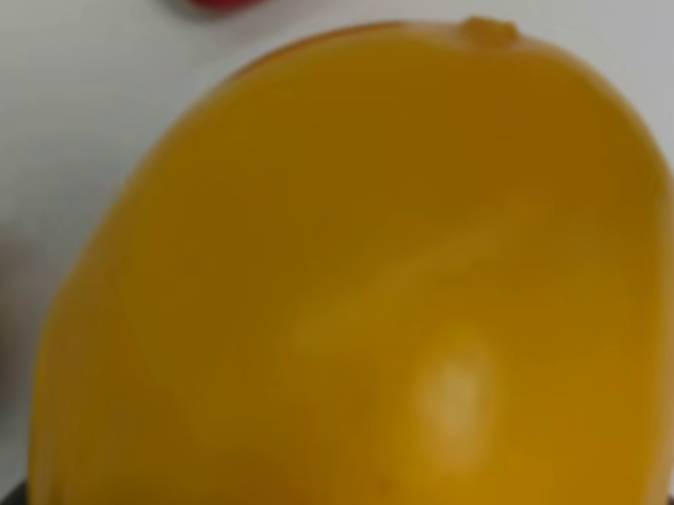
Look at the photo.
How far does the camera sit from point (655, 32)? Looks like 256 millimeters.
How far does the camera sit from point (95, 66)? Looks like 286 millimeters.
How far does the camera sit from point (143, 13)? Looks like 284 millimeters.
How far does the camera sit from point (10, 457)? Looks like 282 millimeters.
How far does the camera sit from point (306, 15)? Looks like 275 millimeters.
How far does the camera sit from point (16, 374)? Looks like 284 millimeters.
